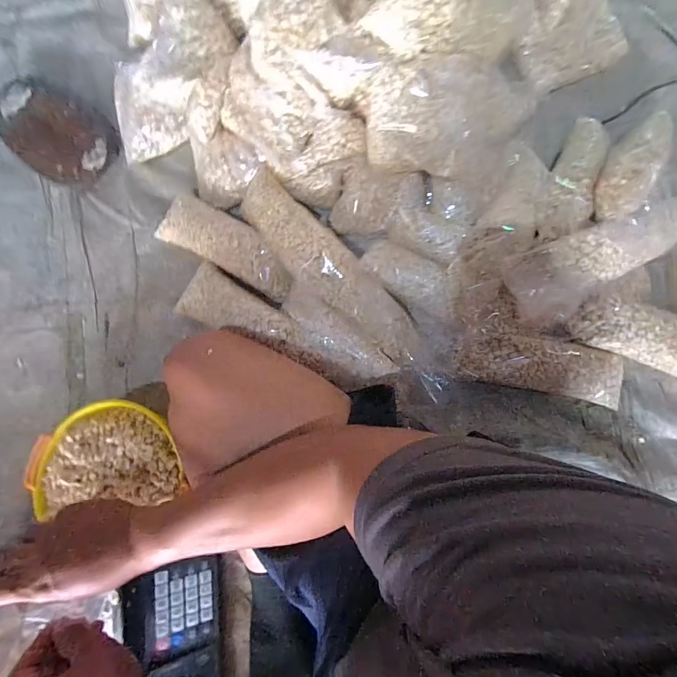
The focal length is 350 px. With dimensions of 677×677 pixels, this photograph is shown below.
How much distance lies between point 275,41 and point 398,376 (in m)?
0.478

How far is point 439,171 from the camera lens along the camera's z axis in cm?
51.2

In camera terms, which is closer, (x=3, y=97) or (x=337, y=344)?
(x=337, y=344)

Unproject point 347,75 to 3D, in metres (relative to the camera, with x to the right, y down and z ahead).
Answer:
(0.012, -0.349, 0.465)

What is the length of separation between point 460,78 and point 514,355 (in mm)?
378

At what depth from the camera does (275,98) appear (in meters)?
0.487

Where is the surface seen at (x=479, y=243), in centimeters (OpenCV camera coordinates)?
(19.3, -13.0, 48.1)

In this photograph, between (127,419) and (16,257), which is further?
(16,257)

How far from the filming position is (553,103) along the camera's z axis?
1.937ft

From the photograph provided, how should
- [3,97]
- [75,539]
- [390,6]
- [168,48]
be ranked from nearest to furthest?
[75,539] → [390,6] → [168,48] → [3,97]

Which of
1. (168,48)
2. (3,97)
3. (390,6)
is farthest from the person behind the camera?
(3,97)

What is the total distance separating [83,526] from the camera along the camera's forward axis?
1.135ft

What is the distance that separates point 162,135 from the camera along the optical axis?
0.572m

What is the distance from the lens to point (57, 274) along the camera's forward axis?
58.7 centimetres

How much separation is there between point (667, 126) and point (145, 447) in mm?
878

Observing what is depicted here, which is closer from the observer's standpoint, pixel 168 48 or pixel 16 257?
pixel 168 48

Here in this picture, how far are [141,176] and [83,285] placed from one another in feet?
0.671

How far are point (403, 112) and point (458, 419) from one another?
1.453 feet

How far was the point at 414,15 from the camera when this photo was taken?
0.434 metres

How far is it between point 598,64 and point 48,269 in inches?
38.20

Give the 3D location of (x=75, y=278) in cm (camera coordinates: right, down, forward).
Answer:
(-43.7, -9.9, 58.2)

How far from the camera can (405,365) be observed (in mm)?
533

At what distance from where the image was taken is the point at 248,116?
50.4cm
